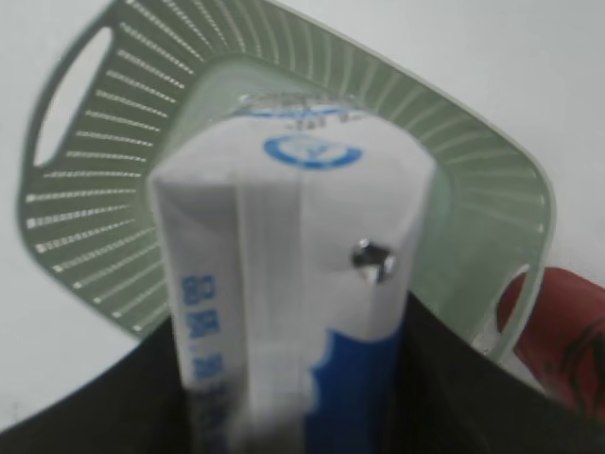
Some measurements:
Point 508,381 or the basket at 114,237: which one is nearer the camera? point 508,381
How far does point 20,128 lie from the point of view of this shot? (in cm) roughly 30.2 centimeters
Let me know the depth of point 481,191. (in cm) roughly 26.1 centimeters
Distance, point 508,381 to the milk at 294,285? (in cm) roughly 3.7 centimeters
need distance the basket at 114,237 to point 403,24
(in cm) roughly 20.6 centimeters
